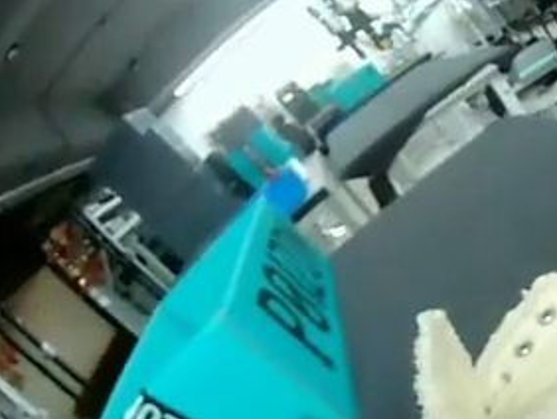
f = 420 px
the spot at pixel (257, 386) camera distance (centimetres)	31.9
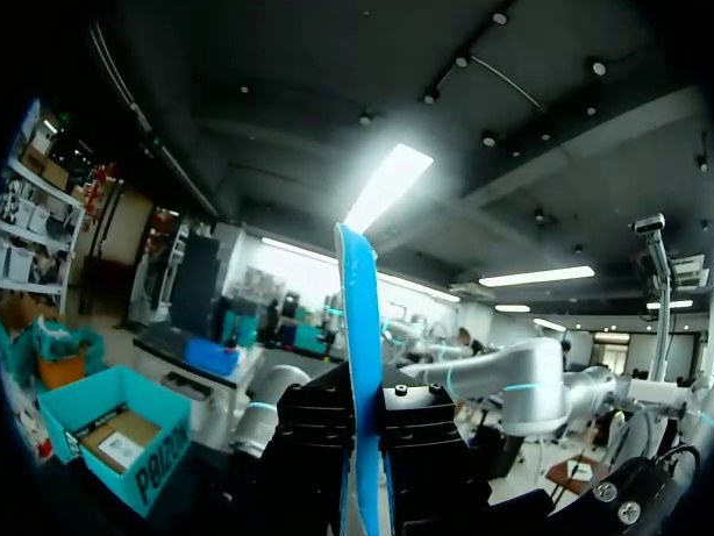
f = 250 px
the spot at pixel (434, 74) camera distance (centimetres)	145.4
